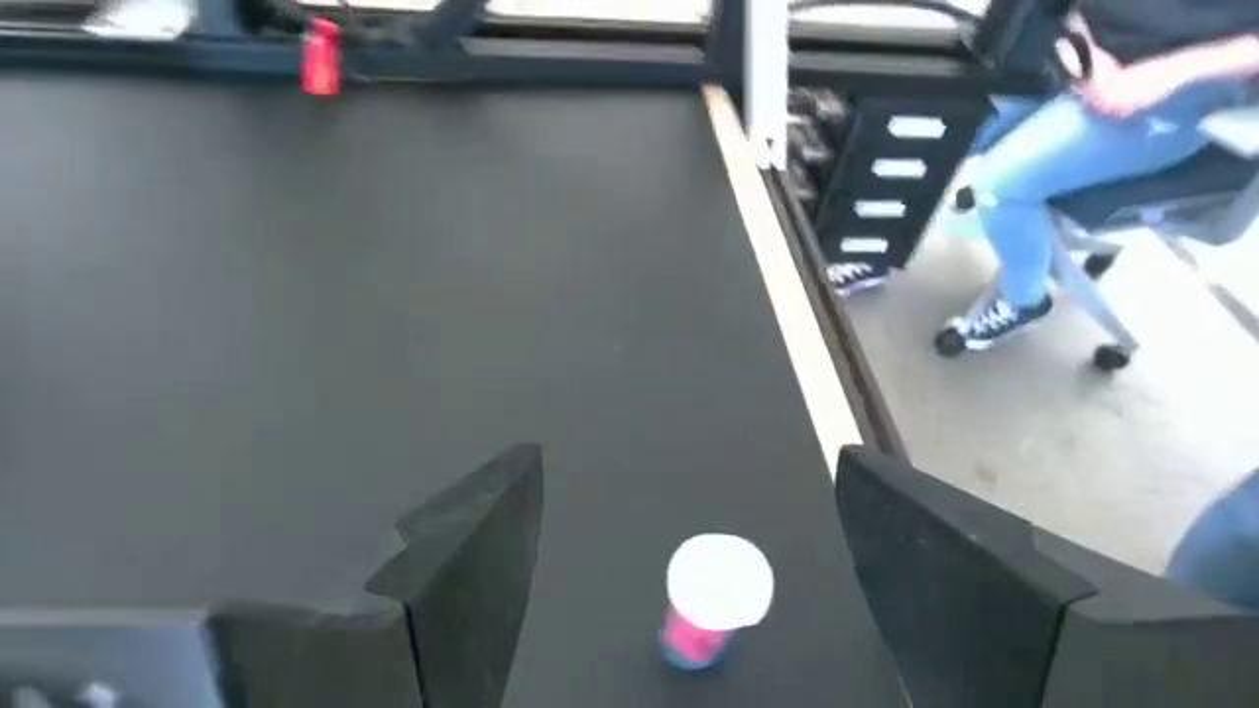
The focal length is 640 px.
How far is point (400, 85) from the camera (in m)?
0.453
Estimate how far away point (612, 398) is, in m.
0.297
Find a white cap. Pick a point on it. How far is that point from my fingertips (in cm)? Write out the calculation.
Where the fingertips would meet: at (694, 472), depth ≈ 11.0 cm
White cap: at (719, 567), depth ≈ 18.7 cm
Forward = object depth − fingertip depth = 18.7 − 11.0 = 7.7 cm
Right of the fingertips ≈ 1.5 cm
Down from the fingertips ≈ 4.2 cm
Distance = √(forward² + right² + down²) = √(7.7² + 1.5² + 4.2²) = 8.9 cm
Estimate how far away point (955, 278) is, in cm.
157.9
